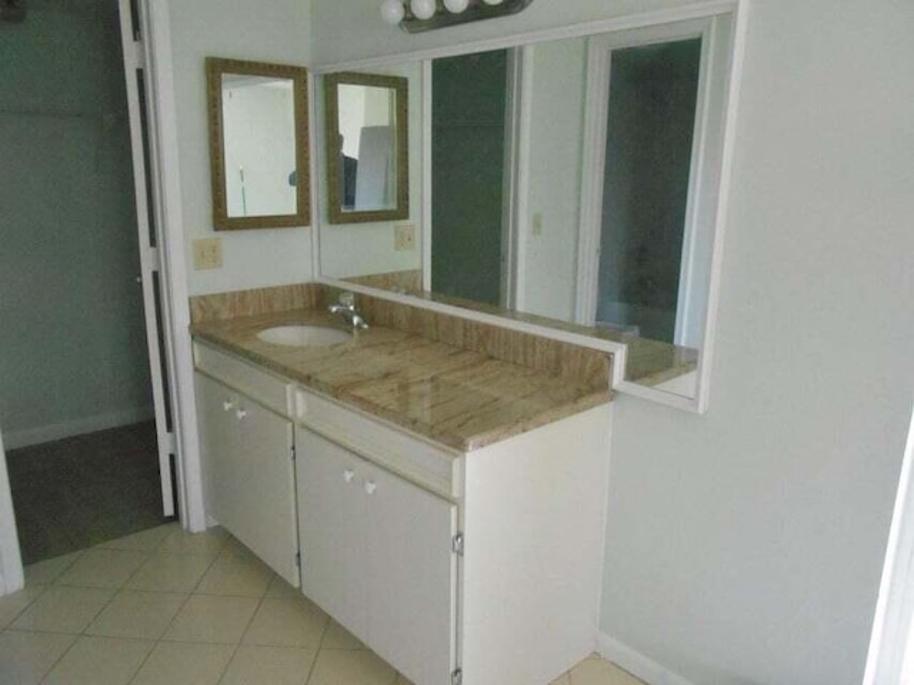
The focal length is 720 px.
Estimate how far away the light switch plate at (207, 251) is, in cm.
260.9
